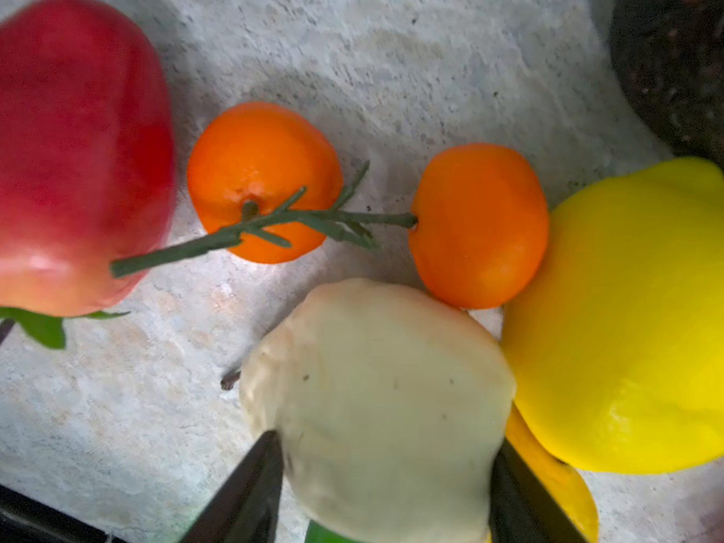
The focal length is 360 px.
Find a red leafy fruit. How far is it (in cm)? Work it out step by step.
Location: (24, 154)
Edge pixels: (21, 9), (21, 309)
Span in the image = 309 - 9 = 300 px
Physical span ≈ 6.6 cm
Depth = focal length * physical span / span in the image = 360 * 6.6 / 300 = 7.9 cm
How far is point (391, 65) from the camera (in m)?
0.111
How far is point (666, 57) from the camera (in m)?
0.081
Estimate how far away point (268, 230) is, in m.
0.093
